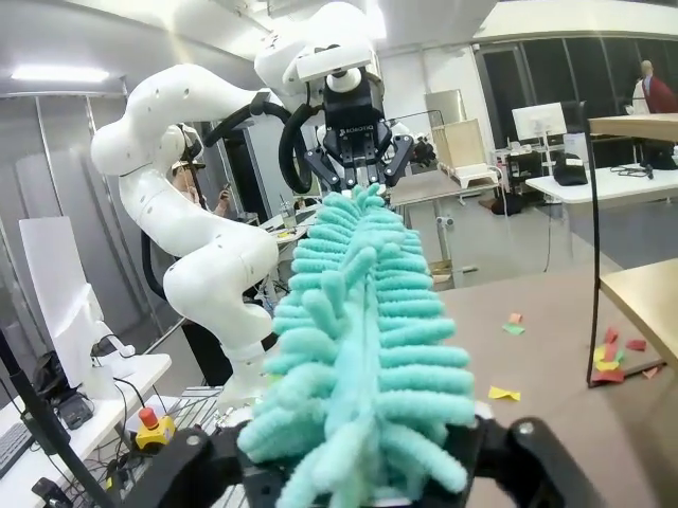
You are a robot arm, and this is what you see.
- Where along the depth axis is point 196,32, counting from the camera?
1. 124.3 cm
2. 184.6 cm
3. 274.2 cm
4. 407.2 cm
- 3
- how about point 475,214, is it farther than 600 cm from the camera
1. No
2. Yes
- 1
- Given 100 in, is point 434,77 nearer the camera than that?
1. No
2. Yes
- 1
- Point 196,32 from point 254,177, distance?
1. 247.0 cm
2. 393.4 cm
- 1
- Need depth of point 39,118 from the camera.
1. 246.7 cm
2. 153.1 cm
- 1
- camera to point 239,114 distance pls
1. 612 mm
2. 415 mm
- 1
